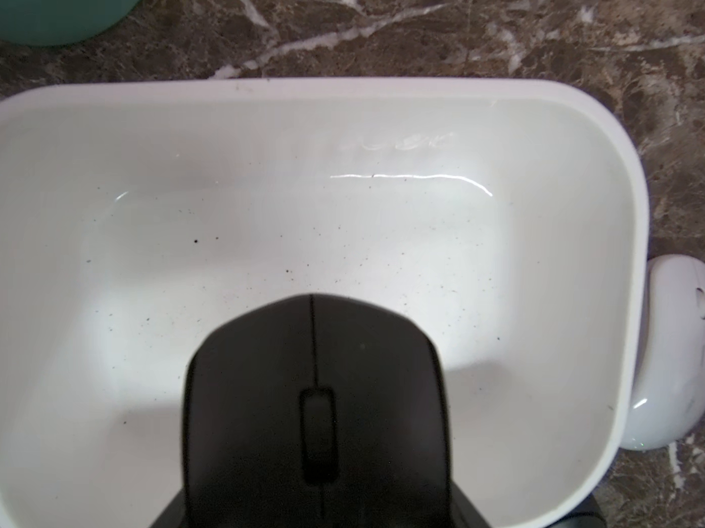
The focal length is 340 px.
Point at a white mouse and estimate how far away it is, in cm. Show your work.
Position in the image: (680, 342)
Opposite edges: (665, 445), (693, 257)
Size in the image = sqrt((693 - 665)^2 + (445 - 257)^2) = 190 px
Real size: about 9.7 cm
Distance from the camera = focal length * real size / size in the image = 340 * 9.7 / 190 = 17.4 cm
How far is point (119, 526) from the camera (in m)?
0.14
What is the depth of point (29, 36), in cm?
14.2
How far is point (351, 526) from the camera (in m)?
0.07
